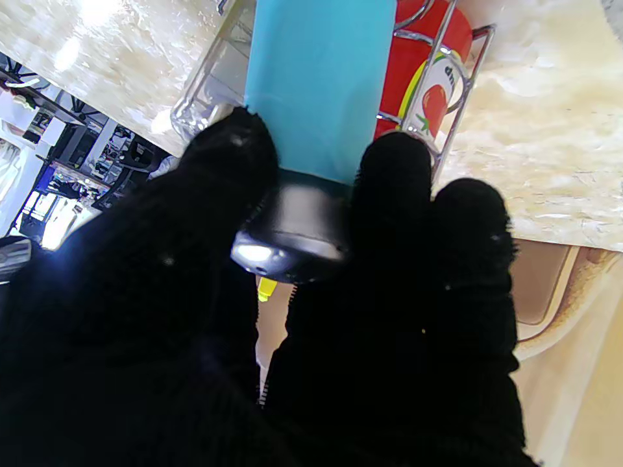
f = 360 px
the red ketchup bottle near (x=406, y=62)-point (x=574, y=126) closer to camera	red ketchup bottle near (x=406, y=62)
estimated 3D distance, point (x=23, y=85) to the red ketchup bottle near (x=406, y=62) (m)	1.066
measured depth of point (x=154, y=277) (m)	0.060
depth to point (x=574, y=440) (m)	0.276
measured depth of point (x=22, y=91) (m)	0.863
point (x=23, y=85) distance from viewpoint (m)	0.837
